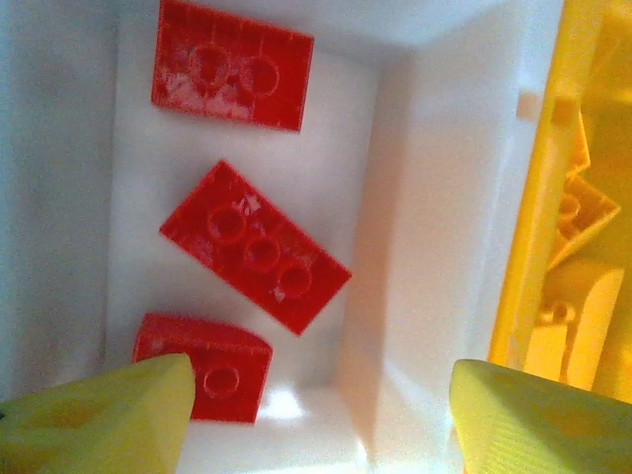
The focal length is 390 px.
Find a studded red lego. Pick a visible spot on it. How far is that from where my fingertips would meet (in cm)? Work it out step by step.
Where the fingertips would meet: pixel (321, 377), depth ≈ 9.3 cm
Studded red lego: pixel (224, 66), depth ≈ 12.3 cm
Ahead = object depth − fingertip depth = 12.3 − 9.3 = 3.0 cm
Right of the fingertips ≈ -3.1 cm
Down from the fingertips ≈ -8.9 cm
Straight-line distance = √(ahead² + right² + down²) = √(3.0² + (-3.1)² + (-8.9)²) = 9.9 cm
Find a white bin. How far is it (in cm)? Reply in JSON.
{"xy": [402, 173], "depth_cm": 13.5}
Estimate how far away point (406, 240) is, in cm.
12.9
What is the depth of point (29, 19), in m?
0.071
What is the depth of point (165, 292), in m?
0.150
